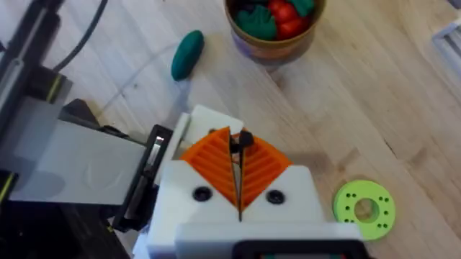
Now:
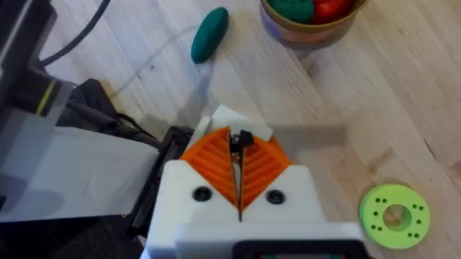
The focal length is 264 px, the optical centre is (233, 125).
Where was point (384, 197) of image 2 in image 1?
[353, 192]
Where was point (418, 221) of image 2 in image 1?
[385, 212]
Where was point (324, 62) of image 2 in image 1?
[291, 75]
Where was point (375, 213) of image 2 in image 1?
[347, 207]
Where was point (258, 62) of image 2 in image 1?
[233, 77]
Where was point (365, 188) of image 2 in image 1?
[336, 185]
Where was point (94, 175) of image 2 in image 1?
[87, 167]
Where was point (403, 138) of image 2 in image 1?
[365, 138]
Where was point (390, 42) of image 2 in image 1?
[346, 56]
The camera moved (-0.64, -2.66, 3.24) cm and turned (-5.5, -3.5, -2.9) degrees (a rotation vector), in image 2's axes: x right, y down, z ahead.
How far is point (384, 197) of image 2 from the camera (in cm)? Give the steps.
In image 1: (353, 192)
Lens distortion: small
Corrected for the turn = (353, 192) rotated by (5.5, 3.5, 2.9) degrees = (367, 174)
Shift in y = 174 − 197 = -23 px
Pixels from centre = 174 − 125 = 49 px
Depth = (focal length × move down − pixels from centre × move ahead) ÷ shift = (264 × (-2.66) − 49 × 3.24) ÷ (-23) = (-702.24 − 158.76) ÷ (-23) = -861 ÷ (-23) = 37.4 cm
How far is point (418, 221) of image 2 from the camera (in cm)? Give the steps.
In image 1: (385, 212)
Lens distortion: small
Corrected for the turn = (385, 212) rotated by (5.5, 3.5, 2.9) degrees = (398, 195)
Shift in y = 195 − 221 = -26 px
Pixels from centre = 195 − 125 = 70 px
Depth = (focal length × move down − pixels from centre × move ahead) ÷ shift = (264 × (-2.66) − 70 × 3.24) ÷ (-26) = (-702.24 − 226.8) ÷ (-26) = -929.04 ÷ (-26) = 35.7 cm
